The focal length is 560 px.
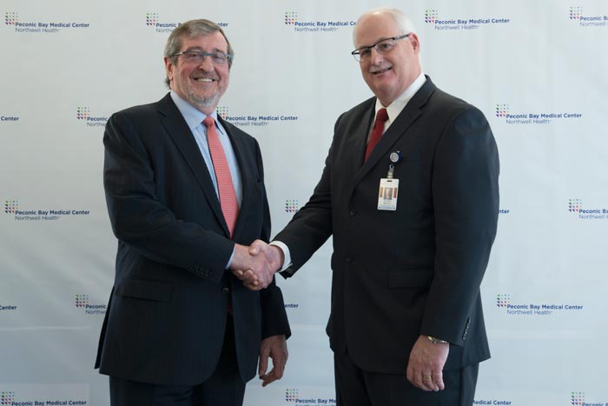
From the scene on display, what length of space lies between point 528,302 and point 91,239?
2.35m

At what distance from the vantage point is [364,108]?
211 cm

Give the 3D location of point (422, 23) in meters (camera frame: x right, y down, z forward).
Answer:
(0.62, -0.94, 2.96)

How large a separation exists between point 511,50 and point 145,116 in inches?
77.2

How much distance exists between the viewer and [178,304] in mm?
1920

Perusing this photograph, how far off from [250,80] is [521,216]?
63.3 inches

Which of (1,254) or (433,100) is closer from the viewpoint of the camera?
(433,100)

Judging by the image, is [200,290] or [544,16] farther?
[544,16]

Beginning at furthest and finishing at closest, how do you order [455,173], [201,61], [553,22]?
[553,22] > [201,61] > [455,173]

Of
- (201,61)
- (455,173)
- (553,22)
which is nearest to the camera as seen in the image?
(455,173)

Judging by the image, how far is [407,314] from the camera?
5.72 feet

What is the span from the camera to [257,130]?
3.01m

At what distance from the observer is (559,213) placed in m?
2.96

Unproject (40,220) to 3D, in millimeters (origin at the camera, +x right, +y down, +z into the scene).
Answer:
(-1404, 93, 3002)

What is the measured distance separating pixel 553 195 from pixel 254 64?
172 cm

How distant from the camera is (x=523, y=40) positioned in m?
2.95

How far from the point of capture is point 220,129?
227 cm

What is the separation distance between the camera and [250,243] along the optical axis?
7.04ft

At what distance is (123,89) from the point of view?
3.00 meters

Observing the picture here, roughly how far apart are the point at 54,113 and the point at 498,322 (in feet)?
8.57

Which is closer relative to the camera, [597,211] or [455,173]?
[455,173]

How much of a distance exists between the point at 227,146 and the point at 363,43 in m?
0.67

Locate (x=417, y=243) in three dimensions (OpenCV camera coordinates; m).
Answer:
(0.35, 0.13, 1.76)
